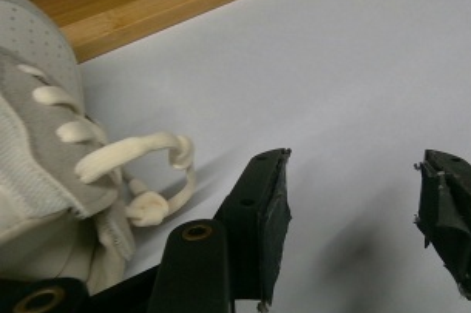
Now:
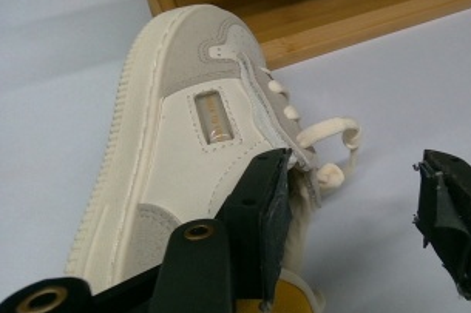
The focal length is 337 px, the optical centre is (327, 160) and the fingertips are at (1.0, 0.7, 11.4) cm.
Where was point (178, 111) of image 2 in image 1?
out of view
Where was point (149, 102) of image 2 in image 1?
out of view
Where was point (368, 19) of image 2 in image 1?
out of view
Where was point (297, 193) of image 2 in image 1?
[97, 241]
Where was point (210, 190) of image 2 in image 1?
out of view
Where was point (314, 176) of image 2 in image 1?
[119, 214]
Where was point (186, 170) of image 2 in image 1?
out of view
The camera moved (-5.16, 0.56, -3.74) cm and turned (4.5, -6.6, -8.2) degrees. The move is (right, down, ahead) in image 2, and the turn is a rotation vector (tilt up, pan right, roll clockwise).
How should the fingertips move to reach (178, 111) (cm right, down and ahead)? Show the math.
Same point in image 1: out of view, so can't triangulate
Depth by eye ~ 13.3 cm
Right of the camera = (x - centre x) * depth / focal length = (178 - 327) * 13.3 / 337 = -5.9 cm
Down from the camera = (y - centre y) * depth / focal length = (111 - 160) * 13.3 / 337 = -1.9 cm
From the fingertips = (right, down, depth) - fingertips = (-5.9, -1.9, 13.3) - (1.0, 0.7, 11.4) = (-6.9, -2.6, 1.9) cm
Is that point where the fingertips would close? no
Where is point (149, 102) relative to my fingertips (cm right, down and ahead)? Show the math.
Same point in image 1: out of view, so can't triangulate
Depth by eye ~ 13.9 cm
Right of the camera = (x - centre x) * depth / focal length = (149 - 327) * 13.9 / 337 = -7.3 cm
Down from the camera = (y - centre y) * depth / focal length = (102 - 160) * 13.9 / 337 = -2.4 cm
From the fingertips = (right, down, depth) - fingertips = (-7.3, -2.4, 13.9) - (1.0, 0.7, 11.4) = (-8.3, -3.1, 2.5) cm
Is that point where the fingertips would close? no
